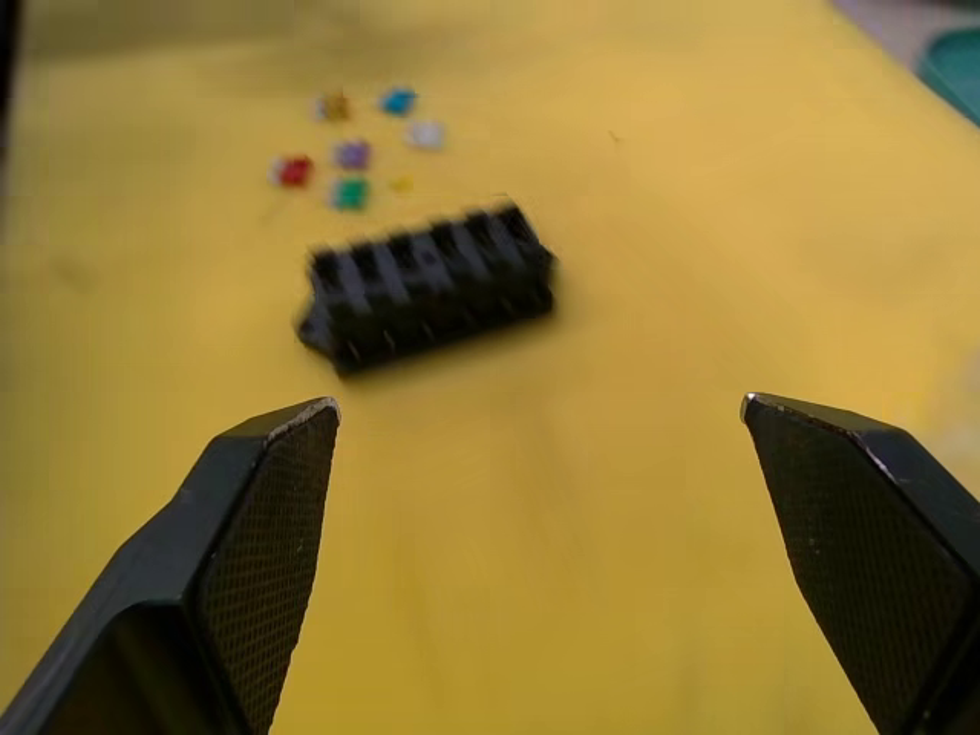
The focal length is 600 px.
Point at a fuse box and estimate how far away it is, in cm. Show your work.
Location: (427, 285)
Edges: (299, 322), (553, 257)
Apparent size = sqrt((553 - 299)^2 + (322 - 257)^2) = 262 px
Real size: about 10.1 cm
Distance = focal length * real size / apparent size = 600 * 10.1 / 262 = 23.1 cm
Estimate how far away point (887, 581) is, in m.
0.067
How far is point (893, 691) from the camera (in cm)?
6.7
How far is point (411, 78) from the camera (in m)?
0.346
